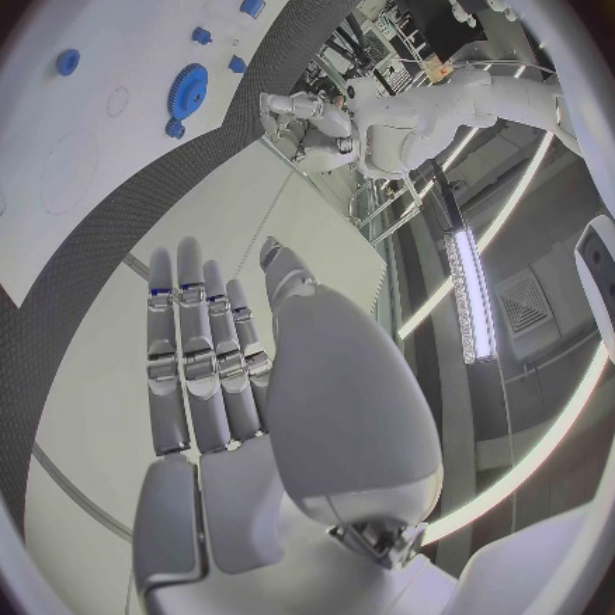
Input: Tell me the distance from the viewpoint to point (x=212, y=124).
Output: ~25.7 centimeters
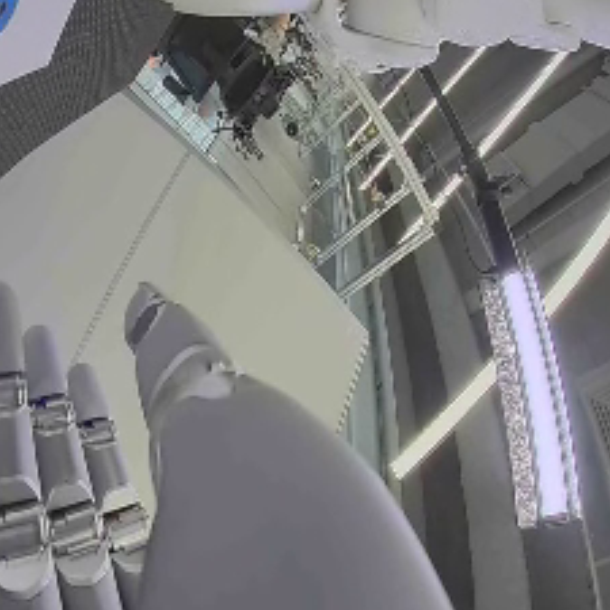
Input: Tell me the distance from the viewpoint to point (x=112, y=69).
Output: ~50.6 centimeters
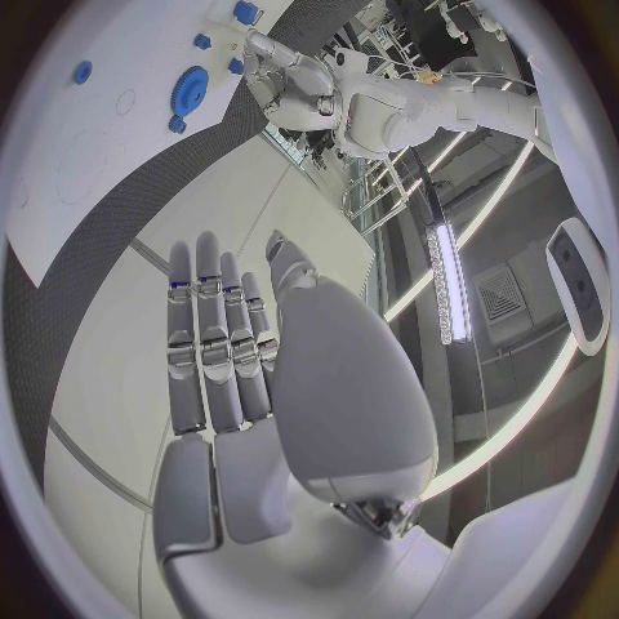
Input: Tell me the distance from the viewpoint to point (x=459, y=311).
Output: ~44.6 centimeters
